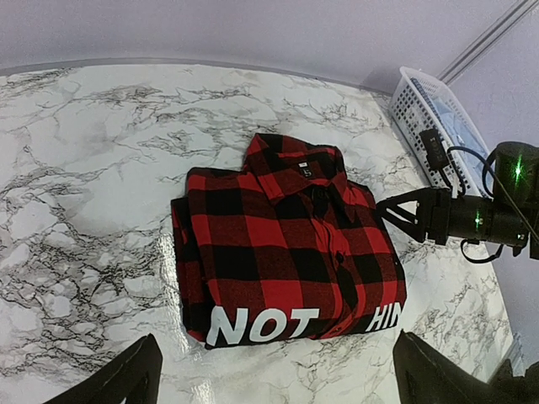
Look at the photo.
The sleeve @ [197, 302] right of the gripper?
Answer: No
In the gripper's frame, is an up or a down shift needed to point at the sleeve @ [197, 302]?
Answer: Down
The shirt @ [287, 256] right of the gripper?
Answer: Yes
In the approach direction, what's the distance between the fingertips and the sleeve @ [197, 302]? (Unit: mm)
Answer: 108 millimeters
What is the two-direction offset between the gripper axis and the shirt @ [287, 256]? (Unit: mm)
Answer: Right: 11 millimeters and down: 66 millimeters
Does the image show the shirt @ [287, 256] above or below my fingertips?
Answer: Above
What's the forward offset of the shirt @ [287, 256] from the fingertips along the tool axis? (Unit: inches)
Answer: 6.4 inches
